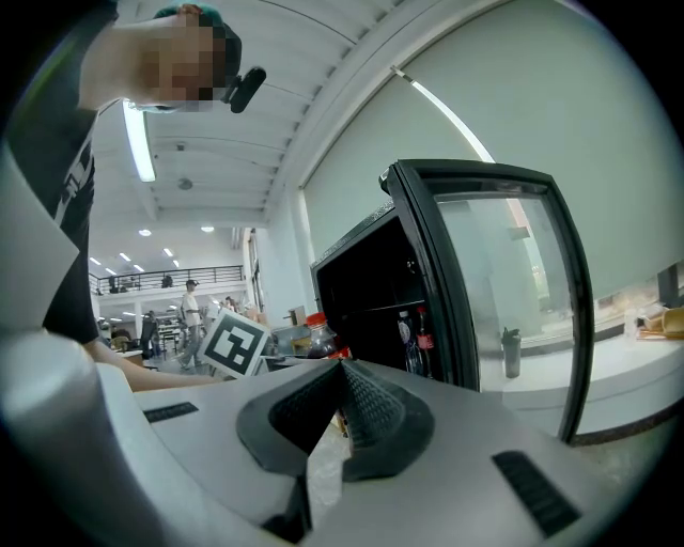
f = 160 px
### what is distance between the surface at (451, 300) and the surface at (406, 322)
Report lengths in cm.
Roughly 43.5 centimetres in a straight line.

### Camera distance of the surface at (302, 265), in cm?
Looks like 187.8 centimetres.

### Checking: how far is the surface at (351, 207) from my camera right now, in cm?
It's 141.8 centimetres away.

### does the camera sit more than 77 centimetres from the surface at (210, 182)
Yes.

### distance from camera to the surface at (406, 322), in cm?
That's 52.7 centimetres.

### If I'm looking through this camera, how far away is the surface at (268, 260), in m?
2.943 metres, roughly.

